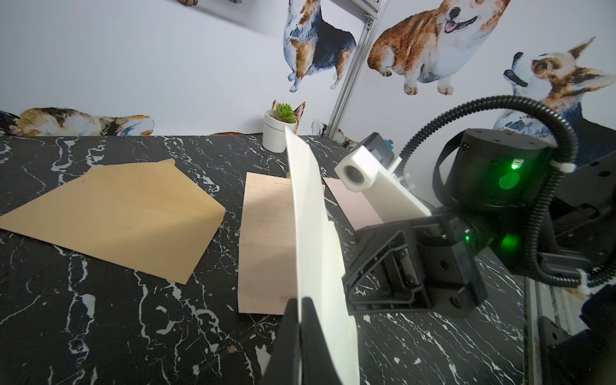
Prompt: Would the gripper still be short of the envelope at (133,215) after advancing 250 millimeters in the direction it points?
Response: No

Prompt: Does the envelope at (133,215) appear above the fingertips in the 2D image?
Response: Yes

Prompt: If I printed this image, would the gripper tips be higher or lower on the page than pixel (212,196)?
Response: Lower

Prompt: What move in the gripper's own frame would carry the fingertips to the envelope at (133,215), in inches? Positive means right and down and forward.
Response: -9.2, 3.2, 7.4

